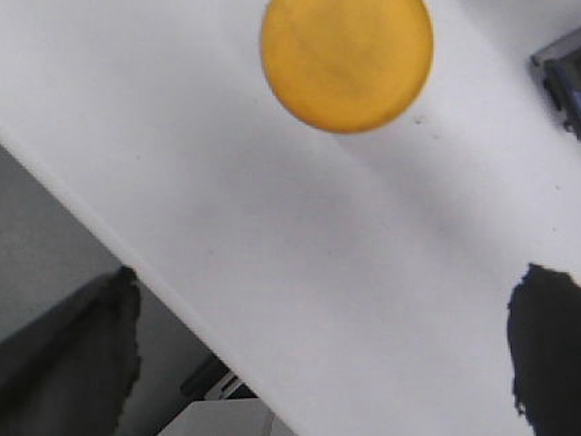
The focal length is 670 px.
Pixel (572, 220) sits 22.9cm from the camera.
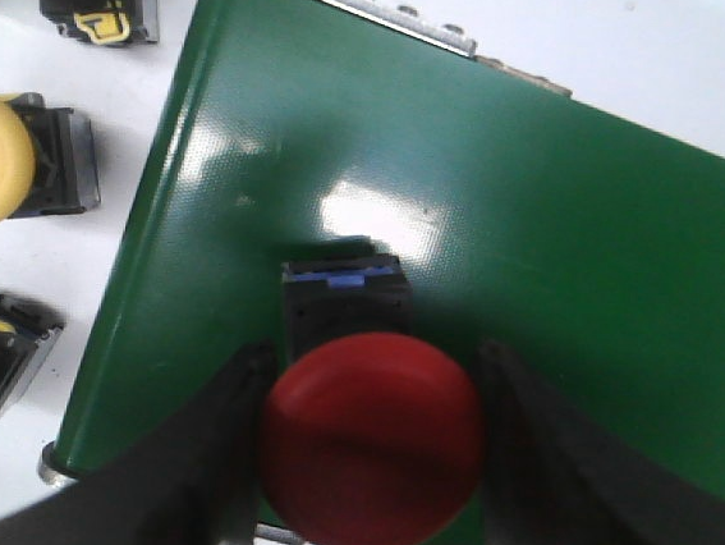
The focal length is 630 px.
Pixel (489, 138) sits 18.5cm from the camera.
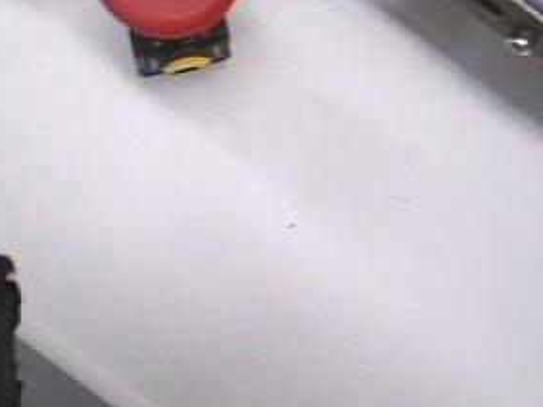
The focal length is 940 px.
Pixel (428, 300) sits 30.8cm from the camera.
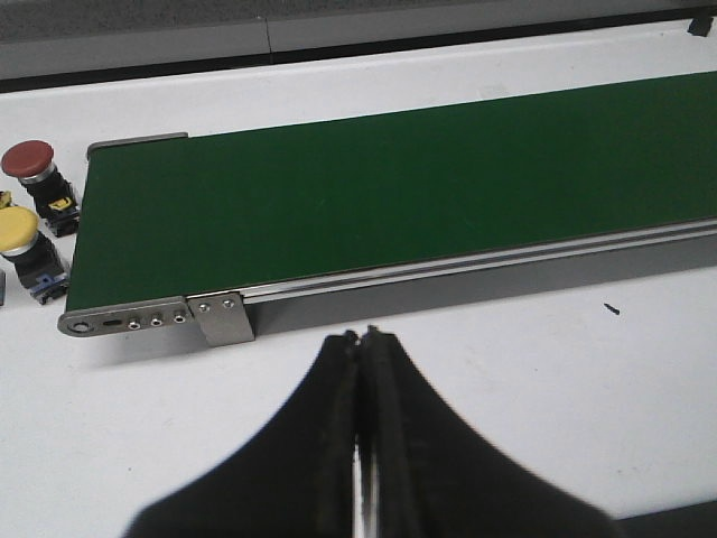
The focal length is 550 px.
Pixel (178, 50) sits 59.8cm from the camera.
